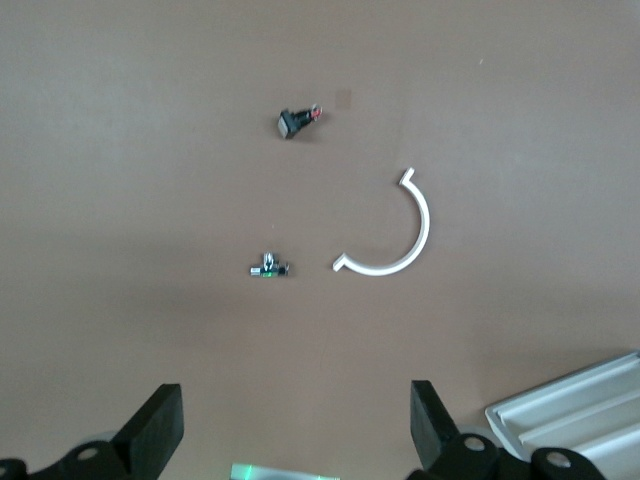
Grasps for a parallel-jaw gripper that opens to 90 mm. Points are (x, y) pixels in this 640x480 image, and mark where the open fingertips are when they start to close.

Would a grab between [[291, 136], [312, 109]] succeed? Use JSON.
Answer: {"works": false, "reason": "too_narrow"}

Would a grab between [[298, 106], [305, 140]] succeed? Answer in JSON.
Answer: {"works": true}

